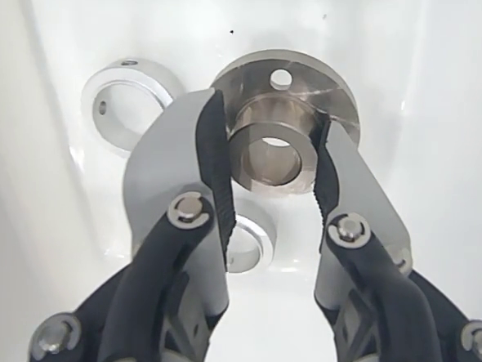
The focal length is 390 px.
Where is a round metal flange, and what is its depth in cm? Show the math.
Pixel: (278, 96)
Edges: (274, 50), (305, 191)
Size in the image = sqrt((305 - 274)**2 + (191 - 50)**2) = 144 px
Real size ~ 4.9 cm
Distance from the camera = focal length * real size / size in the image = 390 * 4.9 / 144 = 13.3 cm
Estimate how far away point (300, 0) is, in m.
0.160
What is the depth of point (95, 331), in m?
0.075
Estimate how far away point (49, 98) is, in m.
0.199
